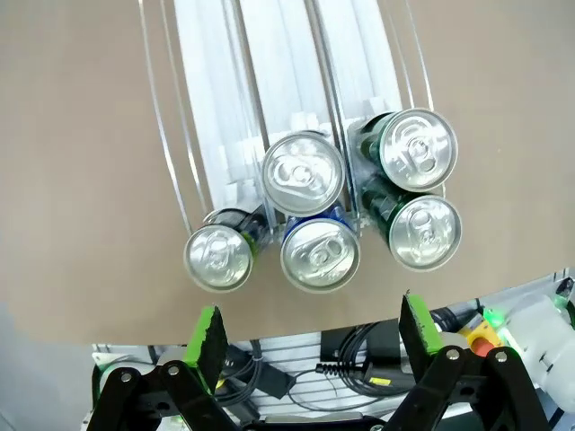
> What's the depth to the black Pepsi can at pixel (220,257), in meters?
0.232
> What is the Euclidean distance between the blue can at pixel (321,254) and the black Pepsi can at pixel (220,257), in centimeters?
7.4
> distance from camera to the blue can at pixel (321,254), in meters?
0.211
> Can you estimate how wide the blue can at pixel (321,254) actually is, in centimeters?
5.2
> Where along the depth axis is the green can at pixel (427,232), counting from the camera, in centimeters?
20.3
